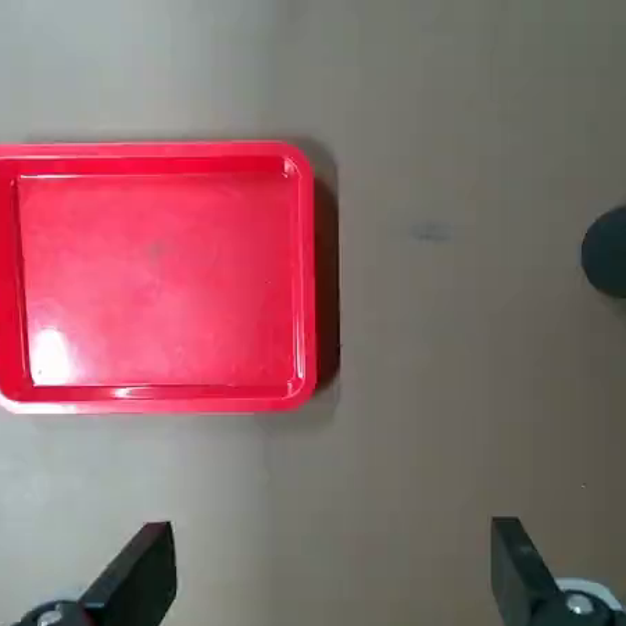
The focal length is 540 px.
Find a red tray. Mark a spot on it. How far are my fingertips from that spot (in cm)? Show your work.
Where the fingertips would meet: pixel (337, 523), depth ≈ 15.6 cm
Red tray: pixel (145, 269), depth ≈ 55.4 cm
Ahead = object depth - fingertip depth = 55.4 - 15.6 = 39.8 cm
Right of the fingertips ≈ -22.1 cm
Down from the fingertips ≈ -12.2 cm
Distance = √(ahead² + right² + down²) = √(39.8² + (-22.1)² + (-12.2)²) = 47.1 cm
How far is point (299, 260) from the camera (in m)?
0.53
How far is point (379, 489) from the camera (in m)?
0.58
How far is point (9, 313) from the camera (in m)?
0.54
